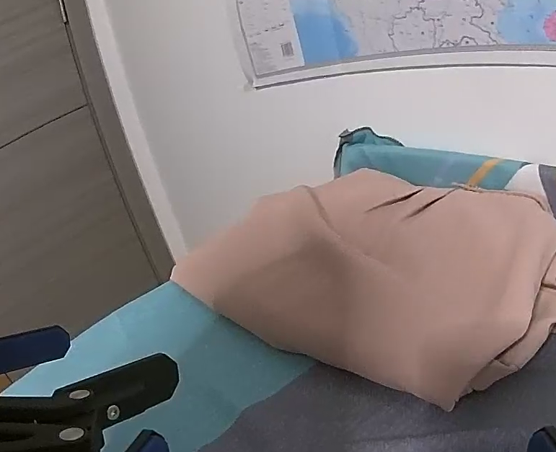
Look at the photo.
how far away is point 76,136 from the camera in this shot
Answer: 1267 millimeters.
In this picture, how far from the camera is point 125,397?
Answer: 141 millimeters.
Q: distance between point 125,397 and point 50,373?
Answer: 258 millimeters.
Depth ordering question: point 454,68 in front of point 271,75 relative to the camera?
Answer: Yes.
